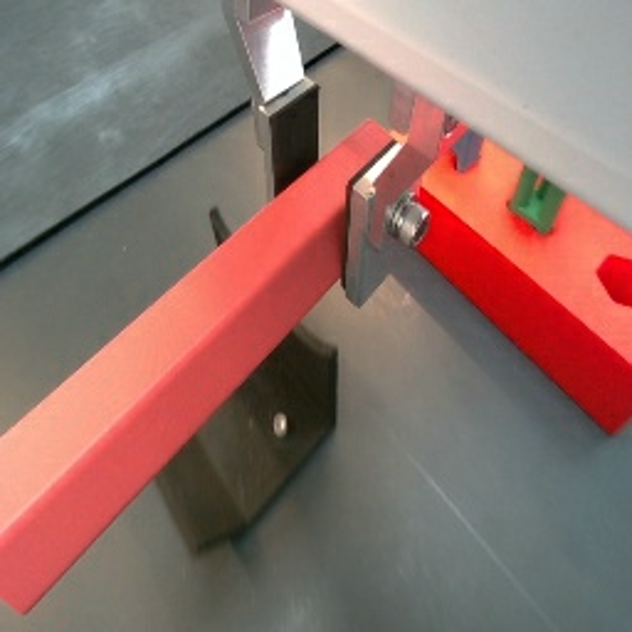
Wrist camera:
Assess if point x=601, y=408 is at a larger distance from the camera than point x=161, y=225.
No.
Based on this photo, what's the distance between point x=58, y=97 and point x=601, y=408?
Estimated: 490 mm.
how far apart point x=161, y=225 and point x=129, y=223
That's roughly 33 mm.
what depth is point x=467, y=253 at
Looks like 289 mm.
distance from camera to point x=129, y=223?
Point x=129, y=223 sits about 371 mm away.
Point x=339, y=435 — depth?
Somewhere near 264 mm.
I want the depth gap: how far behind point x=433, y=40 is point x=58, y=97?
296 mm behind.
